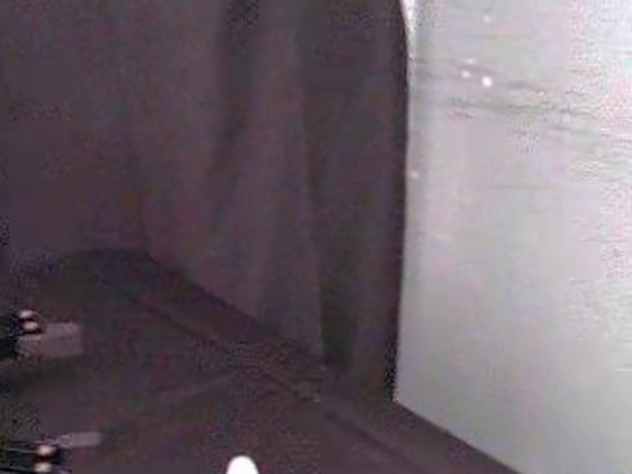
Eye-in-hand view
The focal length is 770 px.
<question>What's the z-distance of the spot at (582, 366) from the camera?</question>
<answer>Approx. 0.817 m.</answer>
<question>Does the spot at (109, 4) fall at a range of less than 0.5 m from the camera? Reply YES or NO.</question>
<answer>NO.</answer>
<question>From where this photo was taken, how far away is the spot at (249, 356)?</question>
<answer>Approx. 0.647 m.</answer>
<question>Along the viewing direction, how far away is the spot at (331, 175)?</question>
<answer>Approx. 0.920 m.</answer>
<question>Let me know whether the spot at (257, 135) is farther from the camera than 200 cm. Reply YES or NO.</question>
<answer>NO.</answer>
